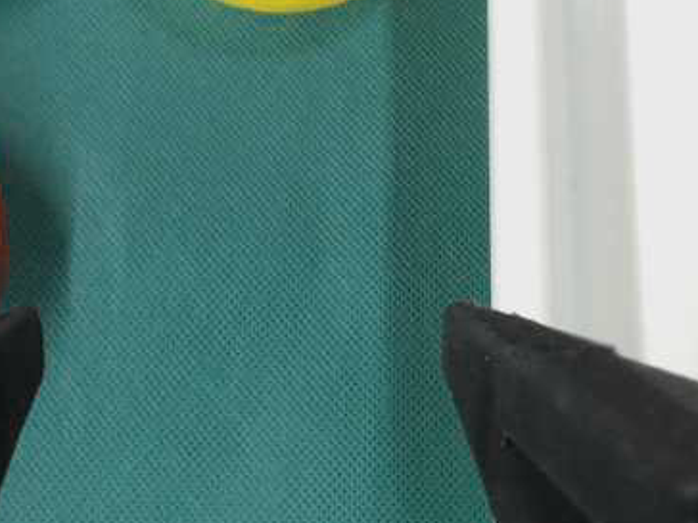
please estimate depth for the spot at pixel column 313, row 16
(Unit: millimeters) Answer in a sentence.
Its depth is about 281 mm.
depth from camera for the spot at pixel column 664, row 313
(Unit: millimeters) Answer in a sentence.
I'd say 268 mm.
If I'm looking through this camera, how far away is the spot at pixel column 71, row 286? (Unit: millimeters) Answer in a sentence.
It's roughly 256 mm from the lens.
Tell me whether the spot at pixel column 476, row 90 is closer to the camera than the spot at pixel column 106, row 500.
Nope
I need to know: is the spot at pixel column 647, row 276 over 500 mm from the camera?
Nope
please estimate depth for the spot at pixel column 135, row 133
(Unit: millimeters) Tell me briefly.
Depth: 268 mm.
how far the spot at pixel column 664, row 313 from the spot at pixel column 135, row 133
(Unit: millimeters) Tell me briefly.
Best guess: 119 mm.
